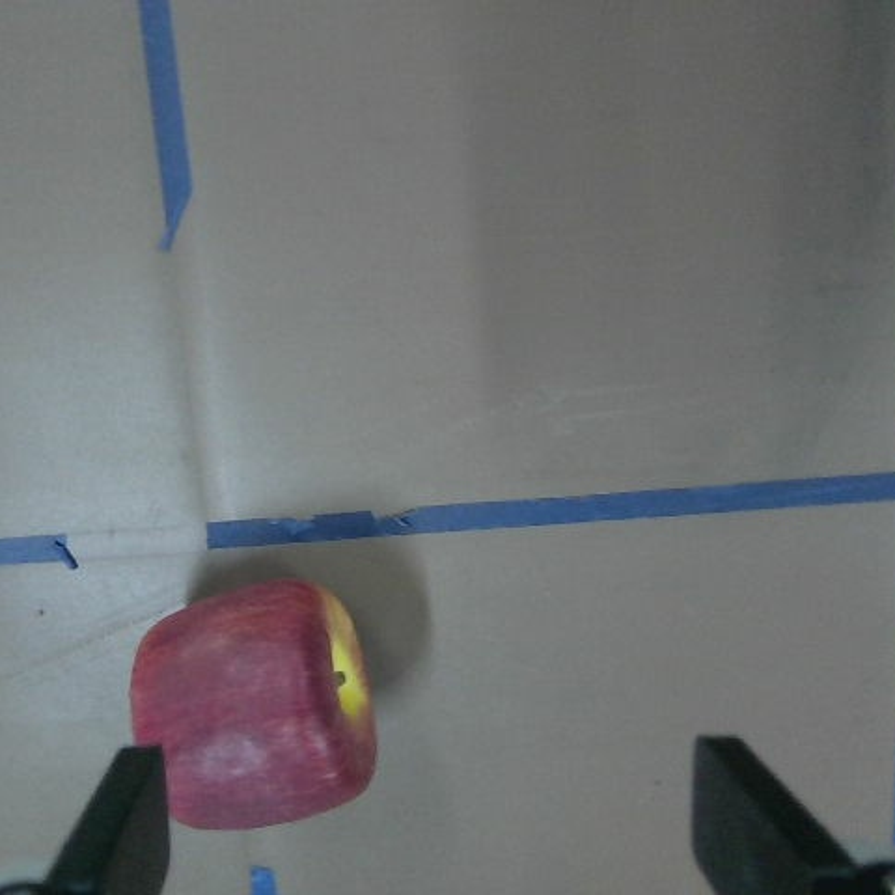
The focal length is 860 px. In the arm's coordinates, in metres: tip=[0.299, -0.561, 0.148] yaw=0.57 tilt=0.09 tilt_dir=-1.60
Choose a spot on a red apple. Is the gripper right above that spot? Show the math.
Red apple: at (250, 681)
Going straight down, the gripper lands at: (416, 545)
Error right in the picture ≈ -0.049 m
Error up in the picture ≈ -0.022 m
Picture right, in the arm's axes = (cos(yaw), sin(yaw)) = (cos(0.57), sin(0.57)) = (0.842, 0.540)
Picture up, in the arm's axes = (-sin(yaw), cos(yaw)) = (-0.540, 0.842)
Move = error right × picture right + error up × picture up = -0.049 × (0.842, 0.540) + (-0.022) × (-0.540, 0.842) = (-0.029, -0.045) m
Target = tip + move = (0.299, -0.561) + (-0.029, -0.045) = (0.270, -0.606) m
Length of the move = √((-0.029)² + (-0.045)²) = 0.054 m
Lined up (within 0.02 m)? 0.054 ≥ 0.02, so no
